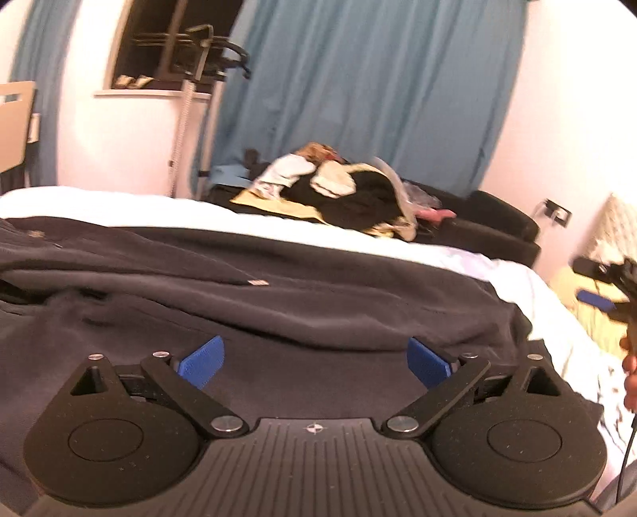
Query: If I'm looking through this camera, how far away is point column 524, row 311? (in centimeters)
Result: ~53.2 centimeters
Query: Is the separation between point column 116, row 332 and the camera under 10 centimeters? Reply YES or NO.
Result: NO
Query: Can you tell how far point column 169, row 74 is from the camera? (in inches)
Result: ~47.7 inches
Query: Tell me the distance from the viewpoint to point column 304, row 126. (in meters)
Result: ~1.394 meters
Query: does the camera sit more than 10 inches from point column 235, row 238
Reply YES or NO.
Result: YES
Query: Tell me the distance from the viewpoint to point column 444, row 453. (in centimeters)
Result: ~4.9 centimeters
